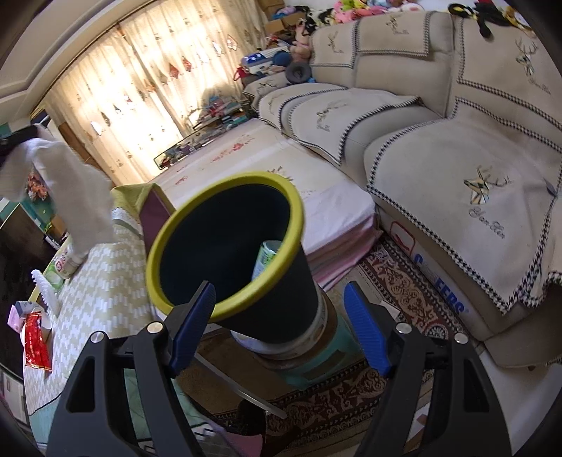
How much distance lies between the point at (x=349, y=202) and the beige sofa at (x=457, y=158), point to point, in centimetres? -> ~48.0 cm
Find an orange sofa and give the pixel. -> can't see any orange sofa
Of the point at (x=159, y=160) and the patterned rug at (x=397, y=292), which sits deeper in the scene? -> the point at (x=159, y=160)
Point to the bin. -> (x=225, y=245)
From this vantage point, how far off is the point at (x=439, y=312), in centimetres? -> ~59.9 cm
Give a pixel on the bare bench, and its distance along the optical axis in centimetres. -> bare bench not visible
